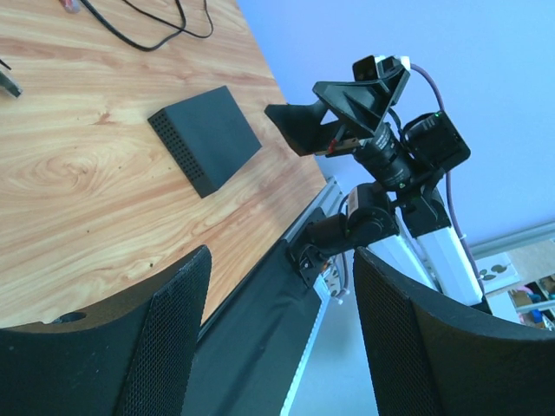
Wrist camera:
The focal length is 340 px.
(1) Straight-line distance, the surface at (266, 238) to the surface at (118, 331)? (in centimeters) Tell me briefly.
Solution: The distance of the surface at (266, 238) from the surface at (118, 331) is about 39.3 centimeters.
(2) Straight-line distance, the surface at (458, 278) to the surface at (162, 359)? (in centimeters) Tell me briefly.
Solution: The distance of the surface at (458, 278) from the surface at (162, 359) is about 52.4 centimeters.
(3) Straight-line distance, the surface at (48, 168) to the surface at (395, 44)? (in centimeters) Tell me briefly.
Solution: The distance of the surface at (48, 168) from the surface at (395, 44) is about 68.2 centimeters.
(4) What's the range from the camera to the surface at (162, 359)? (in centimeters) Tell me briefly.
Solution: Seen from the camera, the surface at (162, 359) lies at a depth of 9.1 centimeters.
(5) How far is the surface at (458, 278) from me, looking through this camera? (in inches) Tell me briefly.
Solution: The estimated depth of the surface at (458, 278) from the camera is 20.3 inches.
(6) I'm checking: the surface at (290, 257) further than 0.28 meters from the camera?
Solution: Yes
